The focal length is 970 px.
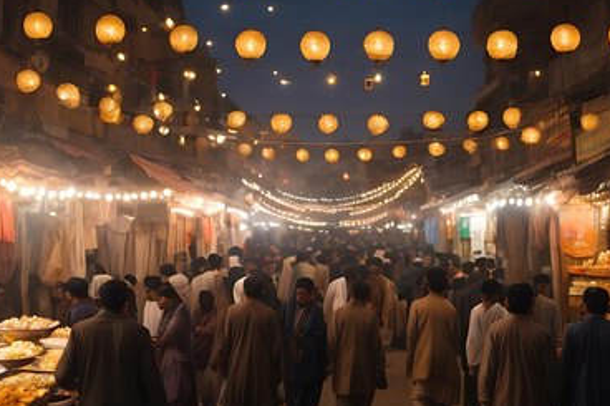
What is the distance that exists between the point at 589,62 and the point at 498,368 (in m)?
17.7

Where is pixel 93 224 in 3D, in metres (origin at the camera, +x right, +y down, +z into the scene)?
(-3.86, 0.39, 17.61)

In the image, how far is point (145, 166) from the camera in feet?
61.2

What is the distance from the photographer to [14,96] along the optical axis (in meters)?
22.0

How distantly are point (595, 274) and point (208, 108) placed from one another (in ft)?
92.9

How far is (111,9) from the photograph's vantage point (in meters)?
29.7

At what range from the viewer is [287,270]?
1968 cm

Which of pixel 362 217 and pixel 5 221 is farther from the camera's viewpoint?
pixel 362 217

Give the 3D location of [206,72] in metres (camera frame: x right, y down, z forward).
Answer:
(-4.92, -6.53, 48.00)

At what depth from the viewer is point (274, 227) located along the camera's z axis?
240 feet

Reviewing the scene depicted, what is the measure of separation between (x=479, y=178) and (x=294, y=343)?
28996 mm

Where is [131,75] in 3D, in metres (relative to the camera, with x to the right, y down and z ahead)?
(-5.91, -4.35, 32.77)

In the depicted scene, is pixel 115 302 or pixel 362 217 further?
pixel 362 217

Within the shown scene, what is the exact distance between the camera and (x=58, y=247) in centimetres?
1641

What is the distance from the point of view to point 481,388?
842cm

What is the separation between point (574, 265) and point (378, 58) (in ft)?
18.6

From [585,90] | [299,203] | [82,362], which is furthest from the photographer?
[299,203]

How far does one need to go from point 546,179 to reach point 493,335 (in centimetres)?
1094

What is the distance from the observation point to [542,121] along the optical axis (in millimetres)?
28453

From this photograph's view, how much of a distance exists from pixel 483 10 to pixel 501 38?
22422 millimetres

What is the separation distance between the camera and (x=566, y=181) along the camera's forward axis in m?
16.4

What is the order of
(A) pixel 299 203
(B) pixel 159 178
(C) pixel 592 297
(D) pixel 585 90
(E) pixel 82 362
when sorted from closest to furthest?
(E) pixel 82 362 < (C) pixel 592 297 < (B) pixel 159 178 < (D) pixel 585 90 < (A) pixel 299 203

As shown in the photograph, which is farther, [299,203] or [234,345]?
[299,203]
